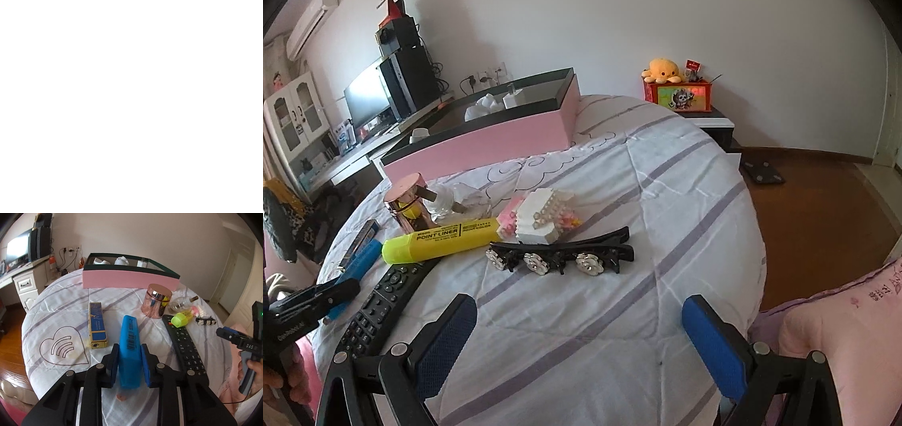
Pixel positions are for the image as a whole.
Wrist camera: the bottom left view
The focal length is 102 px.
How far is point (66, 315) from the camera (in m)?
0.140
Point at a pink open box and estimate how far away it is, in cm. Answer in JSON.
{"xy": [130, 281], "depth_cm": 24.3}
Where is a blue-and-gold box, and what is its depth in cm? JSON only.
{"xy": [97, 324], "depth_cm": 12.7}
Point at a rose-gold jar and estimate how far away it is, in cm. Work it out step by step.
Location: (156, 303)
Edges: (144, 298), (167, 305)
Apparent size = √((167 - 144)² + (305 - 298)²) = 24 px
True size ≈ 4.2 cm
Depth = focal length · true size / apparent size = 102 · 4.2 / 24 = 17.9 cm
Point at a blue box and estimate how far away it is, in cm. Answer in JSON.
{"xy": [130, 339], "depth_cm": 11.7}
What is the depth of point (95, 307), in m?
0.152
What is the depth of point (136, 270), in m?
0.226
